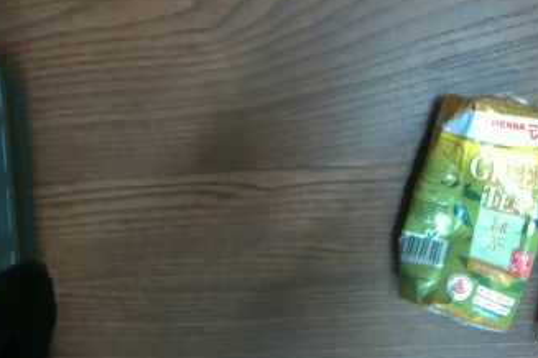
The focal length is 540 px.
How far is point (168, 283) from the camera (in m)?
0.356
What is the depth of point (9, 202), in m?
0.317
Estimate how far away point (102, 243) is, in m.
0.360
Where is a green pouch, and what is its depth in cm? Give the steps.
Pixel: (479, 212)
Edges: (443, 313), (512, 98)
Apparent size = √((512 - 443)² + (313 - 98)²) = 226 px
True size ≈ 12.8 cm
Distance from the camera = focal length × true size / apparent size = 540 × 12.8 / 226 = 30.6 cm
